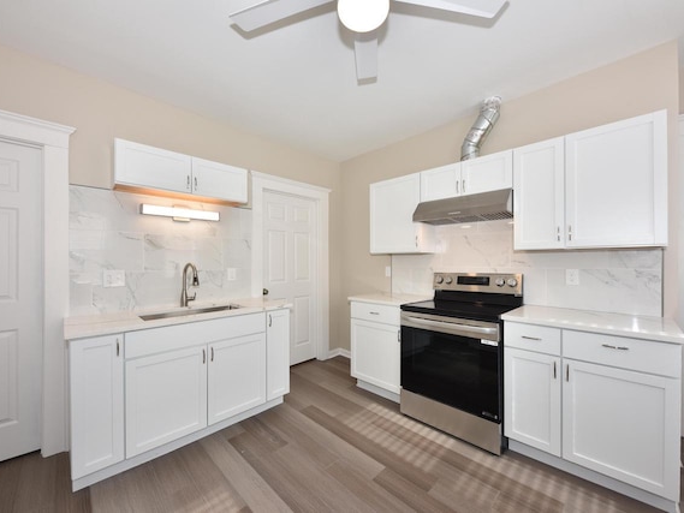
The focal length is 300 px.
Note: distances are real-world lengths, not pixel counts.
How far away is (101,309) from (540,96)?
386 cm

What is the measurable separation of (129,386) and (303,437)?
4.04 ft

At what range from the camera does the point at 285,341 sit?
274cm

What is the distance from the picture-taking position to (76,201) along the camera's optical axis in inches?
86.7

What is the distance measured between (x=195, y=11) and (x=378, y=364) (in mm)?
2910

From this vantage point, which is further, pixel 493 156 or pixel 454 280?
pixel 454 280

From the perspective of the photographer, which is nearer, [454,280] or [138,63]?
[138,63]

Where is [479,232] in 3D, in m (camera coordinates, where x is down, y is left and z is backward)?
(-0.22, -1.27, -2.71)

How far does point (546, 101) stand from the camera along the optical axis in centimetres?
236

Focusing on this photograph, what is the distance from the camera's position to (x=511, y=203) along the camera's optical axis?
7.26ft

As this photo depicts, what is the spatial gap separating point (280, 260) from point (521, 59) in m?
2.90

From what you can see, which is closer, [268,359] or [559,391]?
[559,391]

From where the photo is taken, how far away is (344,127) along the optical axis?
3130 mm

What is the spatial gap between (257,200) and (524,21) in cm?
263

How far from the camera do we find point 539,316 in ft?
6.34

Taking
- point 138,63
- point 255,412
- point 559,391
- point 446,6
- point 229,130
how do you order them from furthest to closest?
point 229,130 → point 255,412 → point 138,63 → point 559,391 → point 446,6

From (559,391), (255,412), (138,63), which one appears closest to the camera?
(559,391)

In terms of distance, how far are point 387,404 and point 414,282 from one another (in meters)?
1.25

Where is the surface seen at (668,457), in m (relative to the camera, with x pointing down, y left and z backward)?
(1.01, -1.65, -1.46)

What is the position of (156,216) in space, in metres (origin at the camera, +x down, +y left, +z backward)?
(-0.34, 1.59, -2.57)

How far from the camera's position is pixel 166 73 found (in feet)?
7.36

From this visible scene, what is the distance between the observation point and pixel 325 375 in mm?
3414

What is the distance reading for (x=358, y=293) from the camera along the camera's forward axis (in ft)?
12.8
